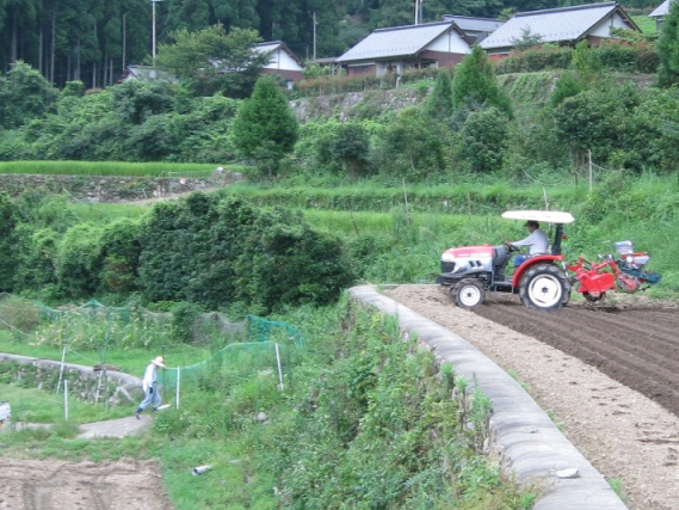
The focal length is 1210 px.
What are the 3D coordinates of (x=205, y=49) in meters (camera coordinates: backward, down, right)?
(-59.80, -9.92, -6.38)

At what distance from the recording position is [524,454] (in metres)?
7.61

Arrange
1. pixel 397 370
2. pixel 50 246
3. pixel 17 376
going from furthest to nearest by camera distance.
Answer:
1. pixel 50 246
2. pixel 17 376
3. pixel 397 370

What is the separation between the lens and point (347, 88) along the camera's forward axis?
5962 cm

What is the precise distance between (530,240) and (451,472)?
11415 mm

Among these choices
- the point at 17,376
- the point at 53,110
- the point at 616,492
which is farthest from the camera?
the point at 53,110

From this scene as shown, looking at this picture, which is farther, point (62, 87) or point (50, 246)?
point (62, 87)

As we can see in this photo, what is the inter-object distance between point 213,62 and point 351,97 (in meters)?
7.30

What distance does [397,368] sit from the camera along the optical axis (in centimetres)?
1266

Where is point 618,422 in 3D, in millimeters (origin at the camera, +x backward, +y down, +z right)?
(-9586, 1355, 2256)

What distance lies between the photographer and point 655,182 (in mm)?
29145

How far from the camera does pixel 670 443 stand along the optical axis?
8.80 m

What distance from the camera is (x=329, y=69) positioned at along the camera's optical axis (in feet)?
220

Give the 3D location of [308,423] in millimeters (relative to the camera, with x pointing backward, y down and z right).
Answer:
(-15450, 2137, -383)

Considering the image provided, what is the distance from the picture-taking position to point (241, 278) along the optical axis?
92.8 feet

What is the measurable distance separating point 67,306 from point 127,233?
2.36 m

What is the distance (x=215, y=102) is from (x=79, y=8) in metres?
28.0

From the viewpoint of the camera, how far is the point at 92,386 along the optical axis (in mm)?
24145

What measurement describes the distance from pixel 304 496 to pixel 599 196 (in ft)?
57.4

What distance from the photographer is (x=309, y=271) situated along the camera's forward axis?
27.4 meters

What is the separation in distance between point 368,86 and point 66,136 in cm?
1431

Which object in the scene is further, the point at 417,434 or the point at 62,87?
the point at 62,87
